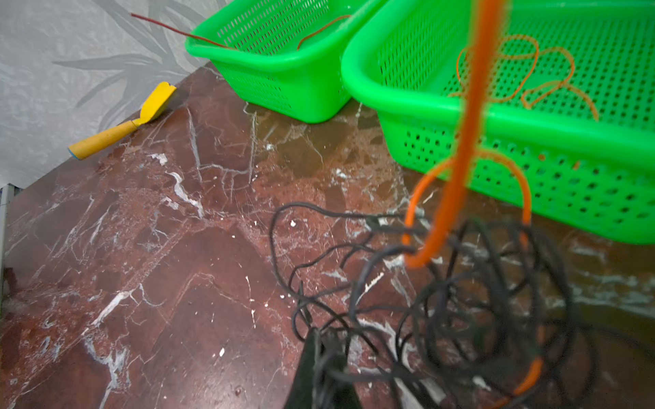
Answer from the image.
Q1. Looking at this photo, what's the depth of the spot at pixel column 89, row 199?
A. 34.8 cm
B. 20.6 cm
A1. A

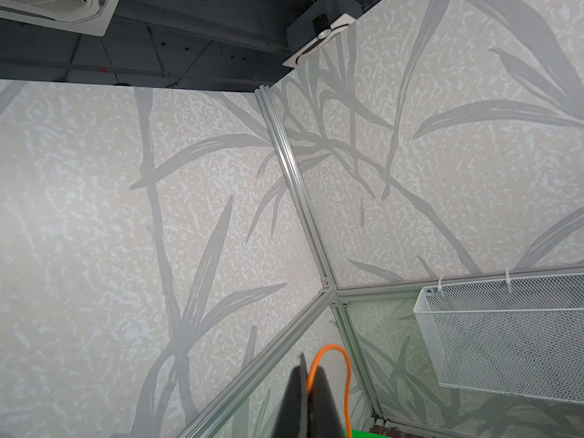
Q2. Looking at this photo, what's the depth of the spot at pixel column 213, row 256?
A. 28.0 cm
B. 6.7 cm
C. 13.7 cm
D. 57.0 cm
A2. D

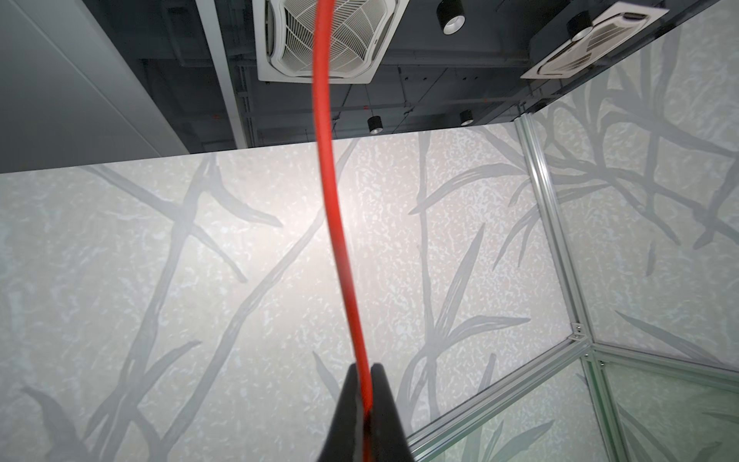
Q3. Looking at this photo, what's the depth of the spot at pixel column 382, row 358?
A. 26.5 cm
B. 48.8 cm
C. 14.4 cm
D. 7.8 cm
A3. B

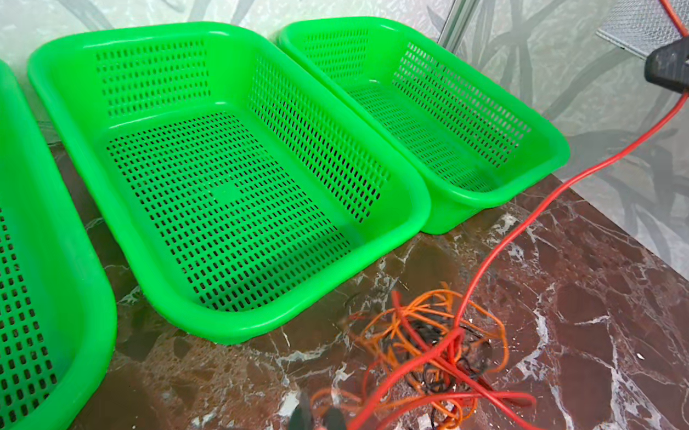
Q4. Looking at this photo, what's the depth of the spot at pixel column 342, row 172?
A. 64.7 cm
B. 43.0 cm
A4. B

